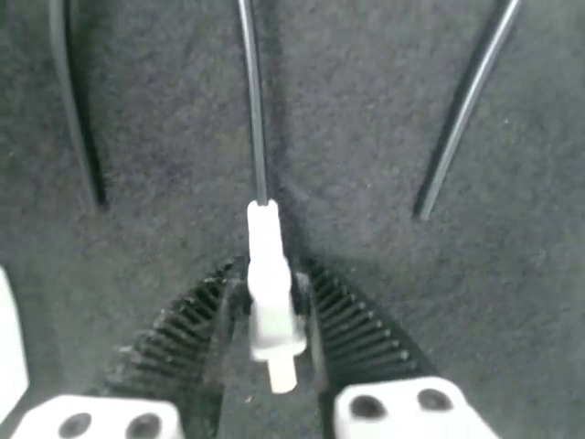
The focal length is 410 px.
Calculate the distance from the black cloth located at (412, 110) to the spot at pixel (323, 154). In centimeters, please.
2.5
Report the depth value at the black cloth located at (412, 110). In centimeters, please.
10.6
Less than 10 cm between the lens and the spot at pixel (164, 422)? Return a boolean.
true
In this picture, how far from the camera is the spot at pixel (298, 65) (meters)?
0.102
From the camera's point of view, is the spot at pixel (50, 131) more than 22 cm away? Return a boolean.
false
